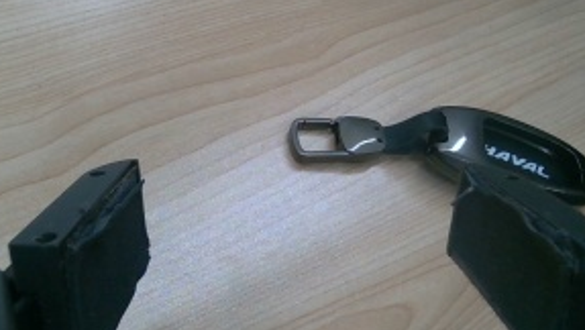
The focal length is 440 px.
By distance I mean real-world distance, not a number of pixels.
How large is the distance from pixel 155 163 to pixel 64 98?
1.87 inches

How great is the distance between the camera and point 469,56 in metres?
0.26

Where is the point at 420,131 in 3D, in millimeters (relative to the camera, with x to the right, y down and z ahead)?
(56, -14, 198)

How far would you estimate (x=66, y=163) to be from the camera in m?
0.17

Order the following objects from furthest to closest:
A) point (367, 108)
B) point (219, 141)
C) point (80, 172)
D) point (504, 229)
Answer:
1. point (367, 108)
2. point (219, 141)
3. point (80, 172)
4. point (504, 229)

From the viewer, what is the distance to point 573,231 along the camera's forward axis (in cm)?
7.7

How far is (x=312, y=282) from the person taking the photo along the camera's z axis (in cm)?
16.8

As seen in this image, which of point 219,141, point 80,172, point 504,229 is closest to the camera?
point 504,229

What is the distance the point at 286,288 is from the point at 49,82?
5.05 inches

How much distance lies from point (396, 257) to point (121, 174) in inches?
4.87

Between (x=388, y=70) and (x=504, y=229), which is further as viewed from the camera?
(x=388, y=70)

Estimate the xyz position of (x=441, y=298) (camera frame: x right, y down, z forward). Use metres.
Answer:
(0.060, 0.054, 0.179)

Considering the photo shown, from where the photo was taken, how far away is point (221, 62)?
21.0 cm

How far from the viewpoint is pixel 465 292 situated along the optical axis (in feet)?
0.60

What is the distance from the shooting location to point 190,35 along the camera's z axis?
21.3cm

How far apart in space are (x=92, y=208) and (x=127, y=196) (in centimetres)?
1.4

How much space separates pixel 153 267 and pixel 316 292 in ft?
0.20

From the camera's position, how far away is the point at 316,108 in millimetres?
211

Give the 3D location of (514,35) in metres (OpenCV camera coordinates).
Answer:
(0.134, -0.078, 0.280)

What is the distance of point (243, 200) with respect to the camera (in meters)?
0.18

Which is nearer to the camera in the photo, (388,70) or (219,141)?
(219,141)

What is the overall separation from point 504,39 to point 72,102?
24.2 cm

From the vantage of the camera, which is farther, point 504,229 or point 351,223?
point 351,223
